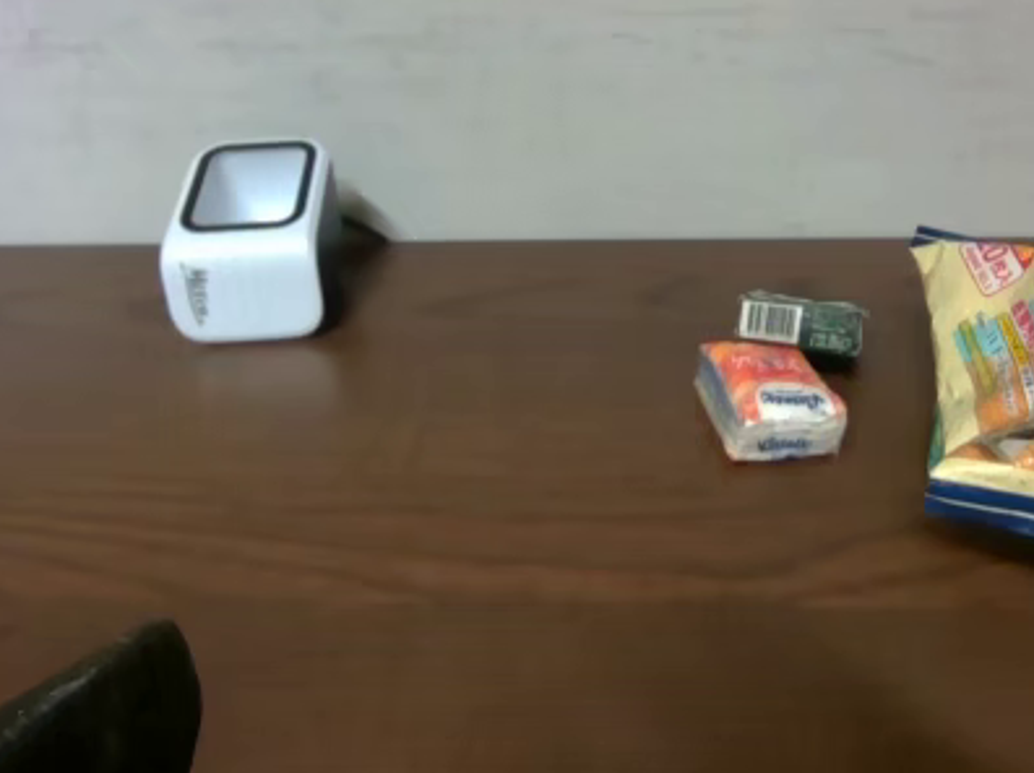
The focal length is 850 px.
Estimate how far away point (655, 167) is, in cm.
59.8
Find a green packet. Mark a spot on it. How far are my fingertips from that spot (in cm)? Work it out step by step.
Where the fingertips would meet: pixel (602, 679), depth ≈ 9.5 cm
Green packet: pixel (811, 324), depth ≈ 44.4 cm
Forward = object depth - fingertip depth = 44.4 - 9.5 = 34.9 cm
Right of the fingertips ≈ 10.9 cm
Down from the fingertips ≈ -5.8 cm
Straight-line distance = √(forward² + right² + down²) = √(34.9² + 10.9² + (-5.8)²) = 37.0 cm
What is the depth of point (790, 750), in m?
0.27
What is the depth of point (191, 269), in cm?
47.2
